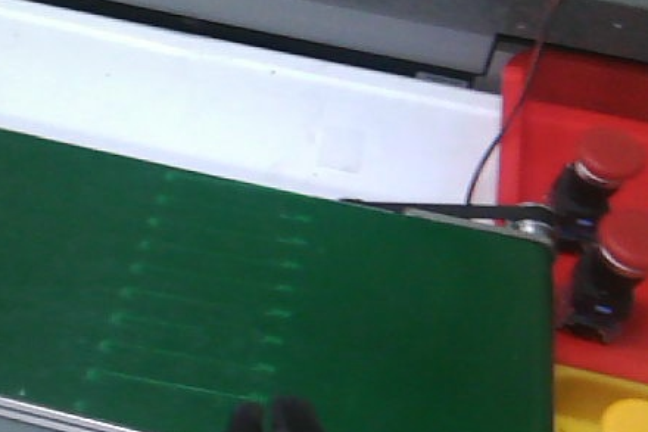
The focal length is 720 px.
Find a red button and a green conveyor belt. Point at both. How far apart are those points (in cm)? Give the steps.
Red button: pixel (610, 152), depth ≈ 39.9 cm
Green conveyor belt: pixel (122, 291), depth ≈ 34.4 cm
Difference in the image plane ≈ 26.6 cm
Depth difference = 39.9 - 34.4 = 5.5 cm
Distance = sqrt(difference in the image plane^2 + depth difference^2) = sqrt(26.6^2 + 5.5^2) = 27.2 cm
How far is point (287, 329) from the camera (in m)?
0.336
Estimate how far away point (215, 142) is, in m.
0.501
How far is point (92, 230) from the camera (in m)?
0.363
